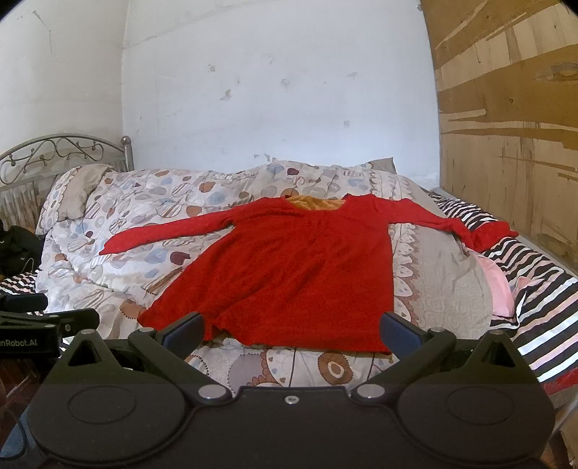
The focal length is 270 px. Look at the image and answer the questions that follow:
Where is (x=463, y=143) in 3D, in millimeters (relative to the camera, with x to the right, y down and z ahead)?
(862, -526, 1087)

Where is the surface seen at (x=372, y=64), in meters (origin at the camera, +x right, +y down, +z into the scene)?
(0.498, -1.122, 1.326)

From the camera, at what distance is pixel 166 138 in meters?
1.73

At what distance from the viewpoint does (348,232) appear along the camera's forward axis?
20.38 inches

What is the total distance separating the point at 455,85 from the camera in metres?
1.02

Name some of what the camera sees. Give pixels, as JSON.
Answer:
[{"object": "striped sheet", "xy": [534, 281]}, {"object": "metal headboard", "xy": [61, 151]}, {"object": "plywood panel", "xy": [512, 108]}]

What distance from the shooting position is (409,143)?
4.806 ft

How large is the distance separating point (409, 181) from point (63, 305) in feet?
3.50

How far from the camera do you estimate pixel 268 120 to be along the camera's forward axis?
1.57 m

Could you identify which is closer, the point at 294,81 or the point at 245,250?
the point at 245,250

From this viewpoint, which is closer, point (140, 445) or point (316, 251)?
point (140, 445)

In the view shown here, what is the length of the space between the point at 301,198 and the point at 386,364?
54.1cm

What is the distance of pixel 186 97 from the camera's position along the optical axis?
1594 mm

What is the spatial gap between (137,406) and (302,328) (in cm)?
24.0

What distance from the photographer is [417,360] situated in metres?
0.07

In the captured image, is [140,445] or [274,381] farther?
[274,381]

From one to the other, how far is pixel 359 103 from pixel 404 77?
13.97 inches

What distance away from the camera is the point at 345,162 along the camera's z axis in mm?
1591
